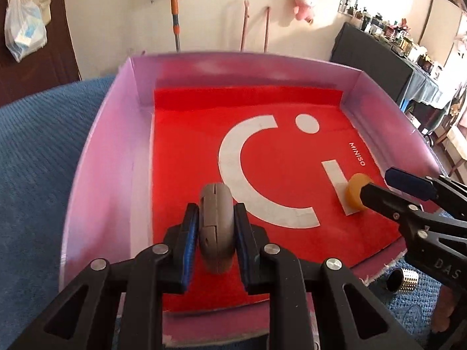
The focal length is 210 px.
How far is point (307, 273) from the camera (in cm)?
6.6
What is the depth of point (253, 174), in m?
0.185
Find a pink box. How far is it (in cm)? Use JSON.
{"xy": [100, 172], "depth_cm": 11.5}
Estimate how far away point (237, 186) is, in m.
0.176
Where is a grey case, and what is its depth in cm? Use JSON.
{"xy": [217, 228], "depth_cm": 9.8}
